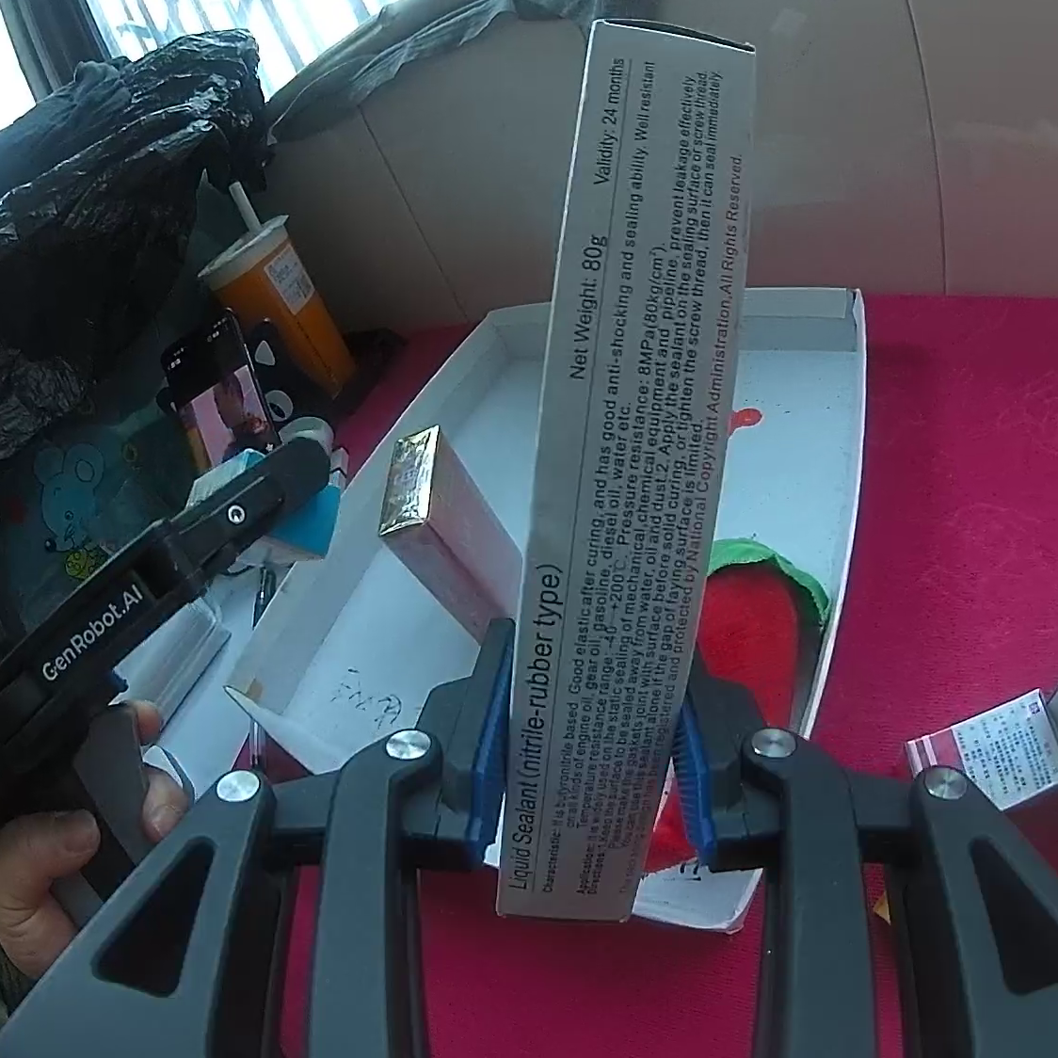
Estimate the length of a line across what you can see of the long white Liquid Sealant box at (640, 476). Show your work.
Actual span ≈ 2.7 cm
Edges: (535, 464), (720, 485)
Apparent span = √((720 - 535)² + (485 - 464)²) = 186 px
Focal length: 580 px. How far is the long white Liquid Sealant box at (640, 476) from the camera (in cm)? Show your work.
Depth = focal length × actual span / apparent span = 580 × 2.7 / 186 = 8.4 cm
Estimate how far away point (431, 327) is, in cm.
52.5
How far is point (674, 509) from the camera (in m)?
0.085
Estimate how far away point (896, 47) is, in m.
0.222
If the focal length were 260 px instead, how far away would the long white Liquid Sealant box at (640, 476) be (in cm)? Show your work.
Depth = focal length × actual span / apparent span = 260 × 2.7 / 186 = 3.8 cm
